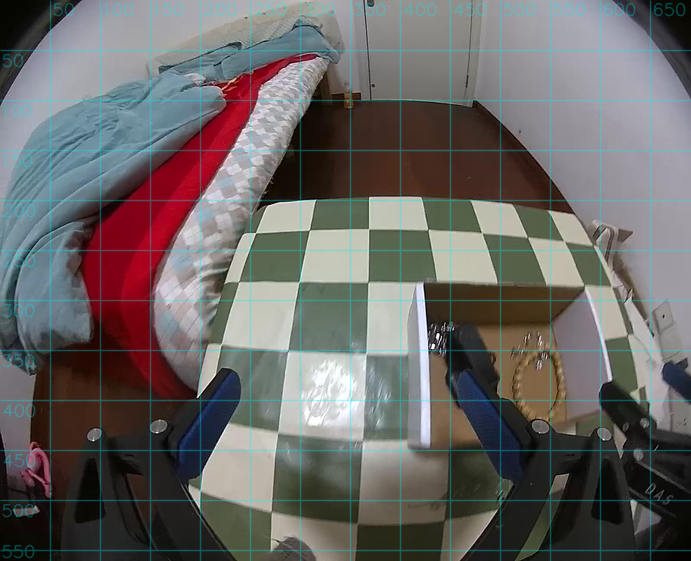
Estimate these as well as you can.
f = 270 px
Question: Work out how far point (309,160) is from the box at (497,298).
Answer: approx. 1221 millimetres

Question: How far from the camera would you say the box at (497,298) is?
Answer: approx. 195 millimetres

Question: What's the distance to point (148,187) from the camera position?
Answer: approx. 352 millimetres

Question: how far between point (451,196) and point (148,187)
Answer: approx. 1019 millimetres

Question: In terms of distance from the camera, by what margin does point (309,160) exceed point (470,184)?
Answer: approx. 164 millimetres

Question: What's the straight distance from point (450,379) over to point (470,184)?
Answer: approx. 1079 millimetres

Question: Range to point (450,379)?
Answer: approx. 206 millimetres

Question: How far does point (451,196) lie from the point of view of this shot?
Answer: approx. 970 millimetres

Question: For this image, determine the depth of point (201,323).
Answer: approx. 276 millimetres

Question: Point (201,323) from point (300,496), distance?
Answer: approx. 215 millimetres

